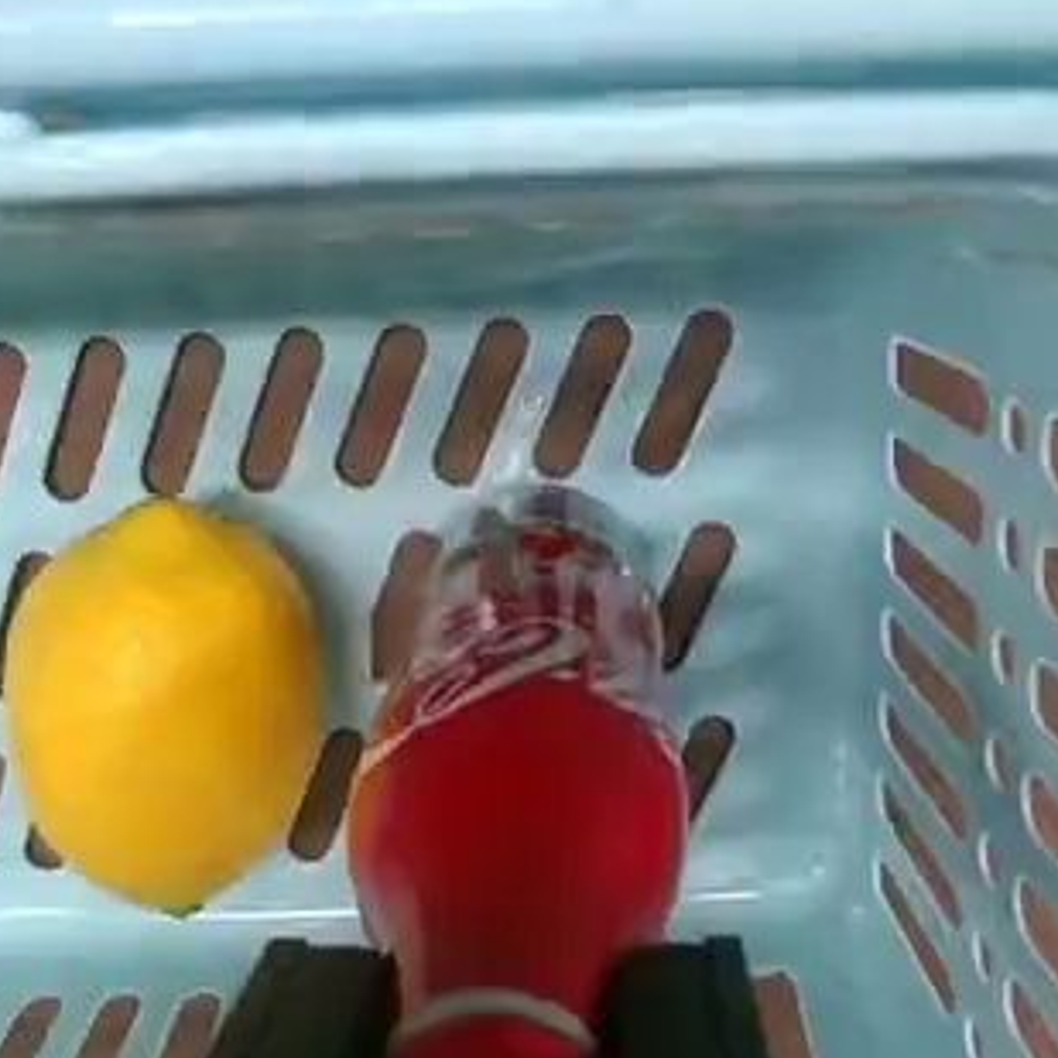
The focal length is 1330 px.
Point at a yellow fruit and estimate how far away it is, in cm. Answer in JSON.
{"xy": [162, 703], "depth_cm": 25.3}
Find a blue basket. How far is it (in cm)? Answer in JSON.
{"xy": [515, 11], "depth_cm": 9.9}
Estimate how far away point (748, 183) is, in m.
0.113
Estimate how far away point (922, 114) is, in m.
0.104
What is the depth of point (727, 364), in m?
0.284
